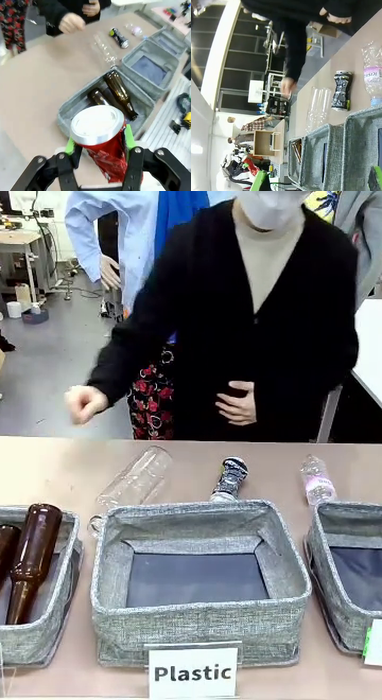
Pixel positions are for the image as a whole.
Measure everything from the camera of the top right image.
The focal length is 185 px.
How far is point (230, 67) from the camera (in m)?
5.63
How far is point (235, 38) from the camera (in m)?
5.70
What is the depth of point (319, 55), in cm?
309.3
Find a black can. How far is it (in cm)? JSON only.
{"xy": [341, 90], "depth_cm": 58.9}
